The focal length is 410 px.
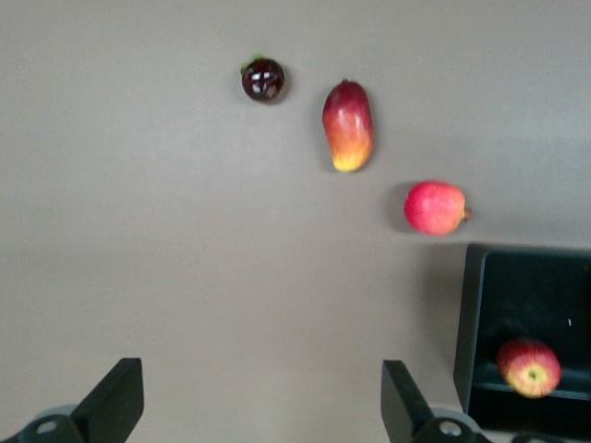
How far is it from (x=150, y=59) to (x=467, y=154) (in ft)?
1.633

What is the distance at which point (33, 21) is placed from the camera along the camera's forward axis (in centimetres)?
64.5

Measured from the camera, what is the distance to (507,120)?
568mm

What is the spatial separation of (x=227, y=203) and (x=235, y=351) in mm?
245

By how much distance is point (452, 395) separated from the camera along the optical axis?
0.628 metres

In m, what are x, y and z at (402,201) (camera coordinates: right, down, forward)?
(0.158, -0.029, 0.601)

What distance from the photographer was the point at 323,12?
0.584 metres

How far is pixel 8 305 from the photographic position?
28.09 inches

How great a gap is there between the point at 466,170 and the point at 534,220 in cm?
12.0

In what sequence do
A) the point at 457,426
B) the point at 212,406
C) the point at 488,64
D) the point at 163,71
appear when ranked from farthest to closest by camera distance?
the point at 212,406 > the point at 163,71 > the point at 488,64 > the point at 457,426

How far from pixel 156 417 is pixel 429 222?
0.567 m

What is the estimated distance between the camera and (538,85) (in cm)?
55.7

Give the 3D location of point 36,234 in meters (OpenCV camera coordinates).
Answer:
(-0.449, 0.022, 0.689)

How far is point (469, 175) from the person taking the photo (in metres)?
0.584

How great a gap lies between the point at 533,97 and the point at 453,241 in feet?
0.732

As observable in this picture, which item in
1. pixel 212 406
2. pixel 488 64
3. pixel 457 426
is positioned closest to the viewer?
pixel 457 426

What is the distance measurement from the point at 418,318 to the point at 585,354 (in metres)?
0.240

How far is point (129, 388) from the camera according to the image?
0.450ft

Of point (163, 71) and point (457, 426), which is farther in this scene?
point (163, 71)

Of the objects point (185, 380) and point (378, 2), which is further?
point (185, 380)

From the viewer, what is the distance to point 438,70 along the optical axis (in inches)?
22.53

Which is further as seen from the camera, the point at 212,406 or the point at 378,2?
the point at 212,406

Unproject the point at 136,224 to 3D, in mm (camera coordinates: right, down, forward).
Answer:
(-262, 5, 662)
